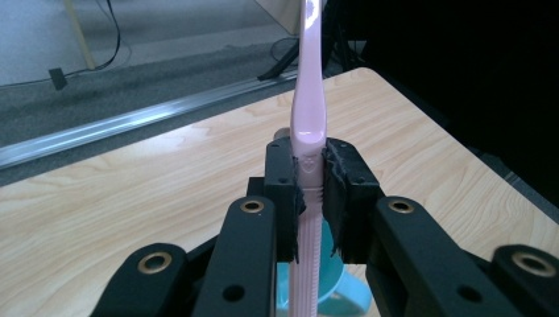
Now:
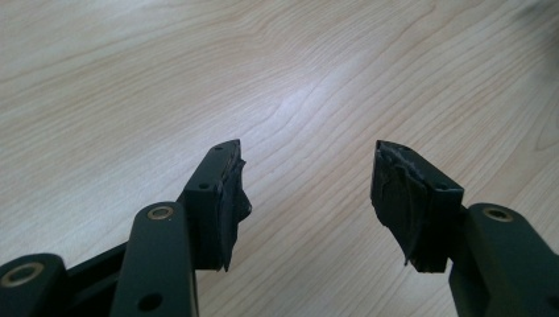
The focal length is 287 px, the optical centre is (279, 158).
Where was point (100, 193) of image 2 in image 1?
out of view
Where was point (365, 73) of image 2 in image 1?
out of view
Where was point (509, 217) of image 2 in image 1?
on the gripper
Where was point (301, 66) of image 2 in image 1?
out of view
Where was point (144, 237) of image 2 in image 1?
on the gripper
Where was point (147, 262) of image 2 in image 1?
on the gripper
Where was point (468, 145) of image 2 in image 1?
out of view
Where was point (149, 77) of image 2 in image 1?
out of view
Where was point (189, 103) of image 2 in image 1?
out of view
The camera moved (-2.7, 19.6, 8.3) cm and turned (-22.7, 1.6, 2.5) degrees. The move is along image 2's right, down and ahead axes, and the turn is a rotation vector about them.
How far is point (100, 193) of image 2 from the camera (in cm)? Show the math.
Match in image 1: out of view, so can't triangulate
Depth ≈ 13.9 cm
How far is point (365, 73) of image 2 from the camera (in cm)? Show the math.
Match in image 1: out of view, so can't triangulate
Depth ≈ 19.0 cm
